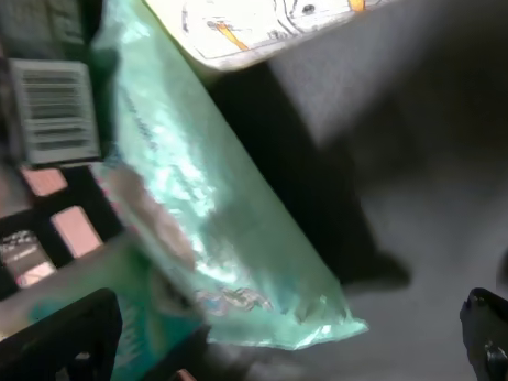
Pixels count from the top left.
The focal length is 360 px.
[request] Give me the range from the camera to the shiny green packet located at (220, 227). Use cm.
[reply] 10.3
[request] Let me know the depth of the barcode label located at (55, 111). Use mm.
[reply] 110
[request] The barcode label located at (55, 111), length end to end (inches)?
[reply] 1.2
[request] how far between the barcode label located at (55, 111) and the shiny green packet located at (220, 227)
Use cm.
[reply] 6.3
